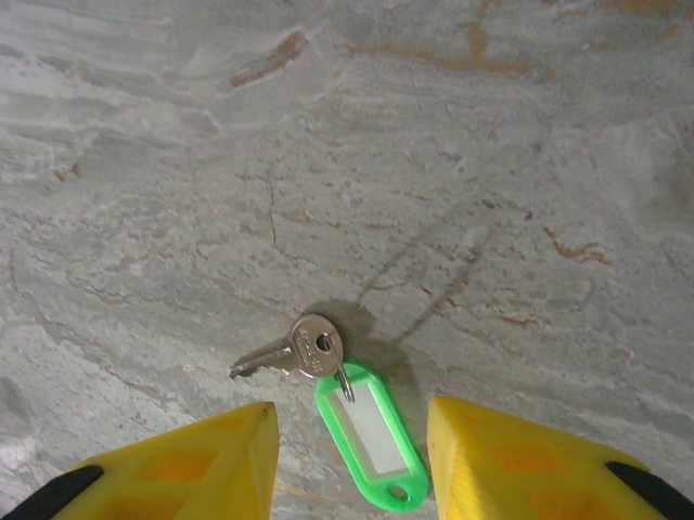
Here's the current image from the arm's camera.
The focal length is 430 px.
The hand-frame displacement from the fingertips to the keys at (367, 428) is 0.4 centimeters right, 2.6 centimeters down and 2.2 centimeters forward.
